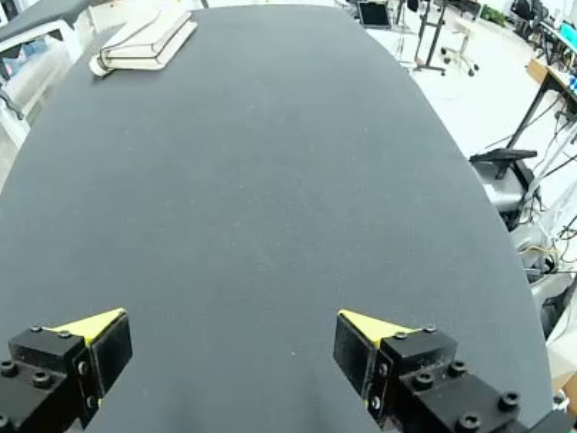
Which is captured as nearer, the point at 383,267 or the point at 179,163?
the point at 383,267

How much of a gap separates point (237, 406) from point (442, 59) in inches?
115.83

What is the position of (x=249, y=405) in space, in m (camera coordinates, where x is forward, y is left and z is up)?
(0.211, 0.025, -0.153)

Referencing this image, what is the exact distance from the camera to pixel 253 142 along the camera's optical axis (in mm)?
371

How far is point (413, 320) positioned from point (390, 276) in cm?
5.0

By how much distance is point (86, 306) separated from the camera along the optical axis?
0.23 metres

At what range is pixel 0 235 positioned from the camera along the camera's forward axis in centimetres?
25.9

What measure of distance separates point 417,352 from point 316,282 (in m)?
0.21

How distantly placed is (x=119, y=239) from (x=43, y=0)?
228.9 cm

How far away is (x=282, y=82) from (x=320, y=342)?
0.39 m

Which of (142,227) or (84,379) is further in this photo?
(142,227)

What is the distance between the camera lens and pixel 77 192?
30.8cm

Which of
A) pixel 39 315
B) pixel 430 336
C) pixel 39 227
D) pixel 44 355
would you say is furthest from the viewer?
pixel 39 227

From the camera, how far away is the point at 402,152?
1.267 feet

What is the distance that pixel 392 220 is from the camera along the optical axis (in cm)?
32.3

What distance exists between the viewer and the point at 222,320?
249 mm

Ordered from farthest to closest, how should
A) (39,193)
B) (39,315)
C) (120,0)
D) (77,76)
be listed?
(120,0) > (77,76) > (39,193) > (39,315)

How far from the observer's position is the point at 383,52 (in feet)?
1.85

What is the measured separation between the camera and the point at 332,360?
23.8 cm

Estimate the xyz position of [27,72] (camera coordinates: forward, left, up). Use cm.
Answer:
(199.1, 262.3, 154.4)

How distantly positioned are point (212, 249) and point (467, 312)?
27.7 centimetres

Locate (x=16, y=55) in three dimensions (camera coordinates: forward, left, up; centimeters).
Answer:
(92.0, 137.1, 87.1)

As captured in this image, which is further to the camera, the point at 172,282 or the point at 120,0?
the point at 120,0
